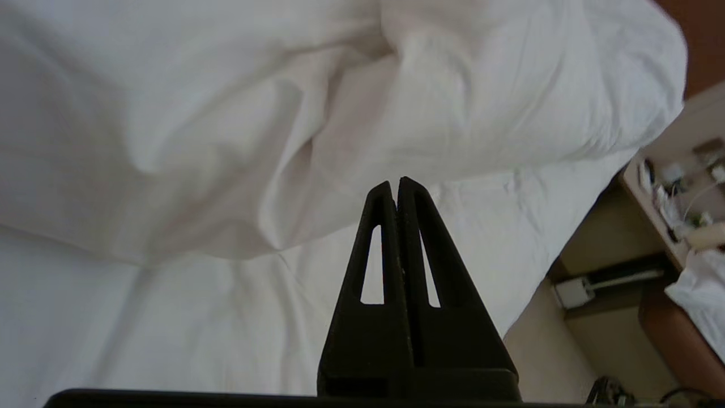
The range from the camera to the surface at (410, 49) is 20.2 cm.
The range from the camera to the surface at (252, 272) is 26.2 cm.
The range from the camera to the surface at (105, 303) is 20.0 cm.
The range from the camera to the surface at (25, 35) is 14.0 cm.
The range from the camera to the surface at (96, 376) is 18.6 cm.
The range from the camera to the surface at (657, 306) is 119.0 cm.
